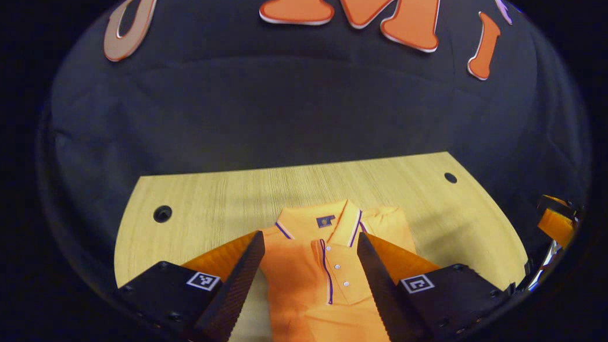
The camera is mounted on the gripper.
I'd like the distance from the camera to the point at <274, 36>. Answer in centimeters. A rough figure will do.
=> Approximately 22 cm.
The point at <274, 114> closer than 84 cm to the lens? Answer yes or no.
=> yes
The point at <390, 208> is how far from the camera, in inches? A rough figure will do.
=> About 15 in.
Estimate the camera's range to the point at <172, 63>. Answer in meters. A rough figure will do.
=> About 0.20 m from the camera.
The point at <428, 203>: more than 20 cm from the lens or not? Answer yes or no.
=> yes
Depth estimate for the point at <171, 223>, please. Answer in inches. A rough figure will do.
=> Its depth is about 13 in.
